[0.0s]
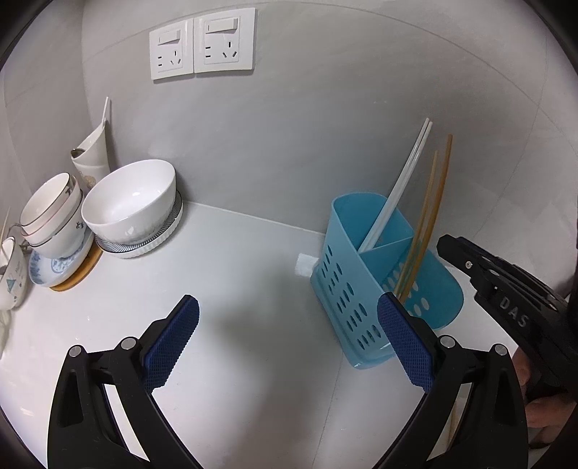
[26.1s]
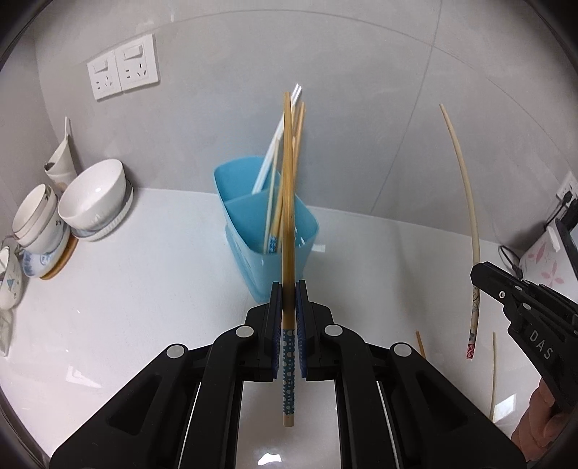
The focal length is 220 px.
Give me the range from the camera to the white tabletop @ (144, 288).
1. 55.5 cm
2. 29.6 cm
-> 2
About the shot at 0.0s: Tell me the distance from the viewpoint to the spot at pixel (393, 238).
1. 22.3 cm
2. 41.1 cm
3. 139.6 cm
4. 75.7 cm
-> 1
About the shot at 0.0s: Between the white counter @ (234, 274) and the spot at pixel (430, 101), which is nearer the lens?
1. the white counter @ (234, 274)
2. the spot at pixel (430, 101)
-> 2
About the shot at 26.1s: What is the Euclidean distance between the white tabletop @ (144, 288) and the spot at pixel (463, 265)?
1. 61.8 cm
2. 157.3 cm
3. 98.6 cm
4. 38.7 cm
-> 1
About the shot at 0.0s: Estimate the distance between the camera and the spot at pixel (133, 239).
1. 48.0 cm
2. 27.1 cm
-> 2
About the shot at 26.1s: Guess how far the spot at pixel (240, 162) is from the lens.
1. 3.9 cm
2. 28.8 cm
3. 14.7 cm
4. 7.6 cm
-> 2
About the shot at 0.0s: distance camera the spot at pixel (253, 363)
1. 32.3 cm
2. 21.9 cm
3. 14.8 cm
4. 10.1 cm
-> 2
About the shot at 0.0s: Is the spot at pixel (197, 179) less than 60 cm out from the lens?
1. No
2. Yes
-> 2
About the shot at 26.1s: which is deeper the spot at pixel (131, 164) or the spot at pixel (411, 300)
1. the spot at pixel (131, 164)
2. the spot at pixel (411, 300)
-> 1
